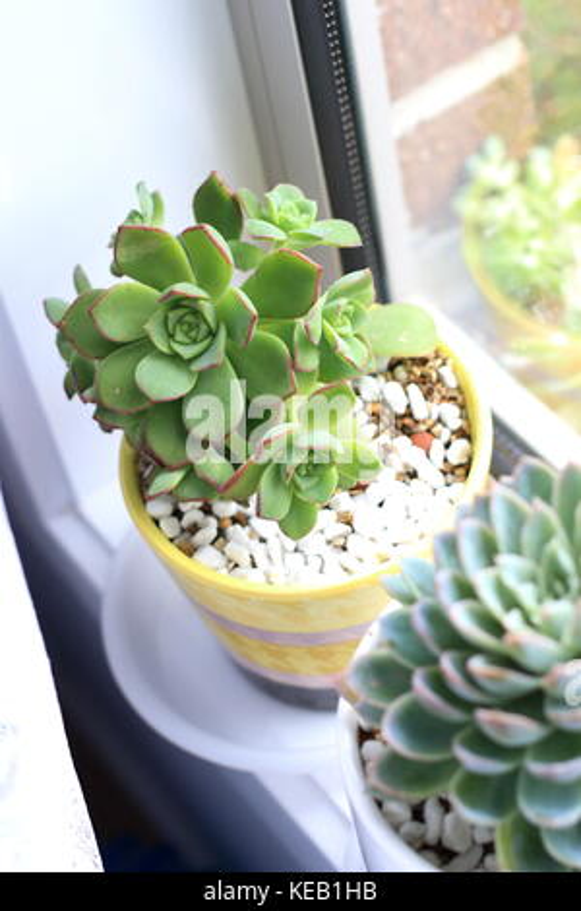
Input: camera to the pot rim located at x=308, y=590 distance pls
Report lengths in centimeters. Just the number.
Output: 55.6
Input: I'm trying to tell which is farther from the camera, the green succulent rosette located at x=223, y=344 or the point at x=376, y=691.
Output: green succulent rosette located at x=223, y=344
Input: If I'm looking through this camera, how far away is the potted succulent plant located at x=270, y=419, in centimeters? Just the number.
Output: 56.2
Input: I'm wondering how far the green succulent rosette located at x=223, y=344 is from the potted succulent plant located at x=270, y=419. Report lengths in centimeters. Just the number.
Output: 3.5
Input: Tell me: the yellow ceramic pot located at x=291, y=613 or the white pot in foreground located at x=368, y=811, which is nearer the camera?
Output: white pot in foreground
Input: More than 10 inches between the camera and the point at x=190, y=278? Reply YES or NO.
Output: YES
